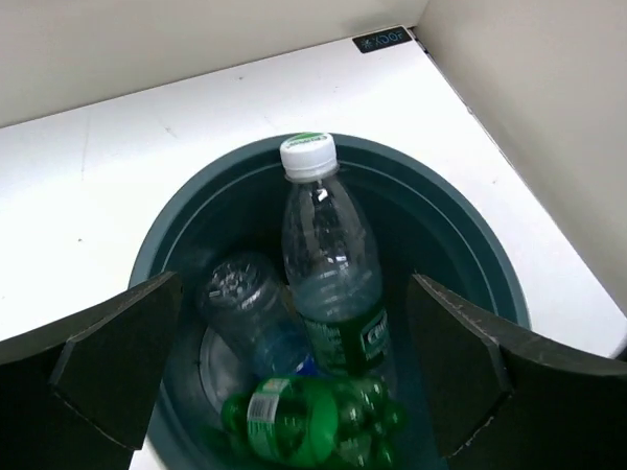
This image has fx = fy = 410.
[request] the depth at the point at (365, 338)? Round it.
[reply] Approx. 0.26 meters
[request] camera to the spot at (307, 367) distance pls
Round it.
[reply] Approx. 0.29 meters
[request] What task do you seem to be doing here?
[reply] Picking bottles from a bin
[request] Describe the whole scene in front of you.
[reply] A round, dark teal container sits on a white surface with pale walls behind it and to the right. Inside are plastic bottles, including an upright clear one with a white cap and a green label, and a green one lying on its side. Your two dark gripper fingers reach in from the left and right edges of the view.
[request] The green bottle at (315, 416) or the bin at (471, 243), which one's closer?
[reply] The green bottle
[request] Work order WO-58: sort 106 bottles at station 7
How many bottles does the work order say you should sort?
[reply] The work order says to sort 106 bottles.
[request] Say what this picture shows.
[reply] It shows your open gripper over a dark round container holding clear and green plastic bottles.
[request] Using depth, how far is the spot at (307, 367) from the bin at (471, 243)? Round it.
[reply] Approx. 0.15 meters
